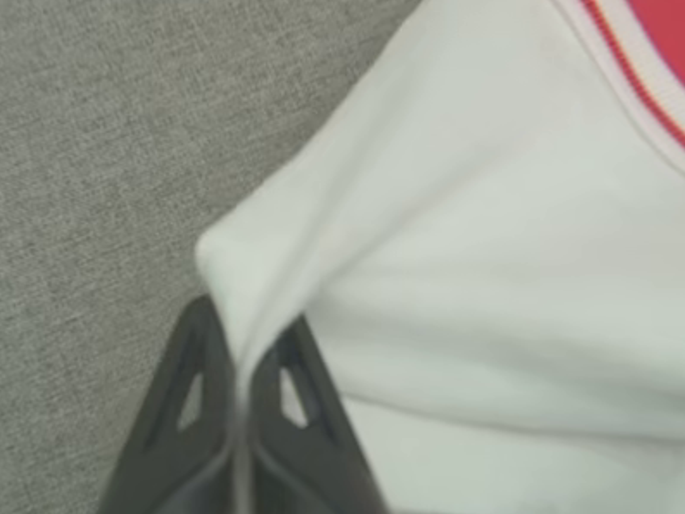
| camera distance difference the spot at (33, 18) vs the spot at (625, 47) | 0.029 metres |
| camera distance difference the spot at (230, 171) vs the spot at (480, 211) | 0.040 metres |
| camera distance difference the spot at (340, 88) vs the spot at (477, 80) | 0.038 metres |
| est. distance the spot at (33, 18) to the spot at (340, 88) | 0.078 metres |
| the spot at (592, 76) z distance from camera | 0.165 metres |
